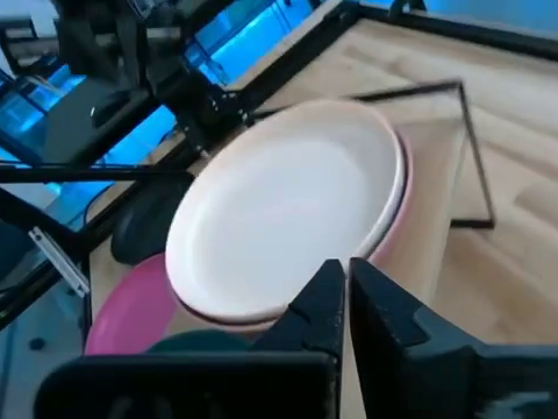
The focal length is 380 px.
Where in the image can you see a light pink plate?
(406, 200)

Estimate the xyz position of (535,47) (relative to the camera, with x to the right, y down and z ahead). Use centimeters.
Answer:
(32.3, -20.5, 44.8)

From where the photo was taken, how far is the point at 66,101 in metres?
1.378

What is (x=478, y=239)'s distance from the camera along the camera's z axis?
0.362 m

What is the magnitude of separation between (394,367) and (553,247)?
0.345 m

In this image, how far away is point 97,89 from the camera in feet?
4.098

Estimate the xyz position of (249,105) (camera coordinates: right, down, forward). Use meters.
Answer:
(-0.057, -0.207, 0.759)

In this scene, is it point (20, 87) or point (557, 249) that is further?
point (20, 87)

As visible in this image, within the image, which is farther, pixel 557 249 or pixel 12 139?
pixel 12 139

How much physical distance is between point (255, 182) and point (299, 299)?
24.5 centimetres

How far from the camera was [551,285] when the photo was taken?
0.995 ft

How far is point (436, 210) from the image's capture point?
0.238m

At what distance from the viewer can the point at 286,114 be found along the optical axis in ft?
1.068

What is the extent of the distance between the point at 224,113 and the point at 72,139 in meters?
0.568

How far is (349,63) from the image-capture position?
68.0 centimetres

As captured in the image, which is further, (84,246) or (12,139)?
(12,139)

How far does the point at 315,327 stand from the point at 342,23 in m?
0.810

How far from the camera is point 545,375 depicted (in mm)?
33
